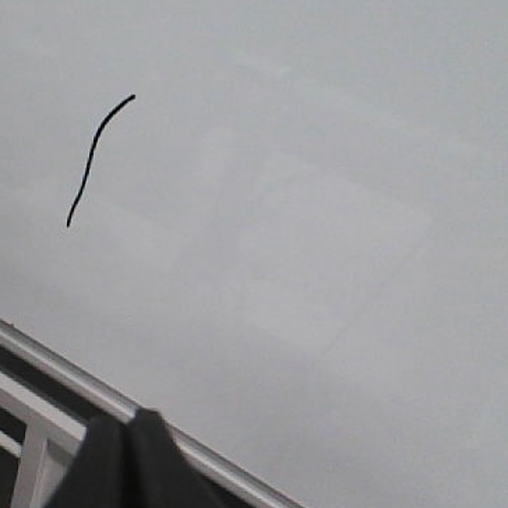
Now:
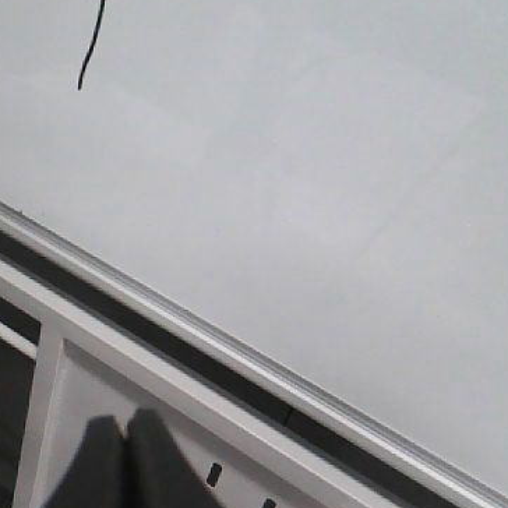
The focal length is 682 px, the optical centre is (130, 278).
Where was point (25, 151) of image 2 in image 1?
[18, 274]
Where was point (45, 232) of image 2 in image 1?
[33, 343]
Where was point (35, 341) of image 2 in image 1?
[20, 441]
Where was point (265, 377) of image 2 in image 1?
[227, 479]
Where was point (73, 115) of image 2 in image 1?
[61, 247]
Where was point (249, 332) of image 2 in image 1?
[212, 438]
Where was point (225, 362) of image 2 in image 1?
[191, 464]
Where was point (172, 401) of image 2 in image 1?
hidden
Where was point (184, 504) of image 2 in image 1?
on the gripper
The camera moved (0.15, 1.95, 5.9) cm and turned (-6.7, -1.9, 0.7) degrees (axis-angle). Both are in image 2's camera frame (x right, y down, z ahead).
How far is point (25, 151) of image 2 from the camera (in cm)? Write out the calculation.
In image 1: (18, 274)
Lens distortion: small
With the camera's turn undone = (18, 274) rotated by (6.7, 1.9, -0.7) degrees = (40, 195)
Parallax in y = 195 - 151 = 44 px
Pixels from centre = 195 - 278 = -83 px
Depth = (focal length × move down - pixels from centre × move ahead) / parallax = (682 × 1.95 - (-83) × 5.9) / 44 = (1329.9 - (-489.7)) / 44 = 1819.6 / 44 = 41.4 cm
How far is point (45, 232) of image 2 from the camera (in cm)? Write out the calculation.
In image 1: (33, 343)
Lens distortion: small
With the camera's turn undone = (33, 343) rotated by (6.7, 1.9, -0.7) degrees = (57, 264)
Parallax in y = 264 - 232 = 32 px
Pixels from centre = 264 - 278 = -14 px
Depth = (focal length × move down - pixels from centre × move ahead) / parallax = (682 × 1.95 - (-14) × 5.9) / 32 = (1329.9 - (-82.6)) / 32 = 1412.5 / 32 = 44.1 cm
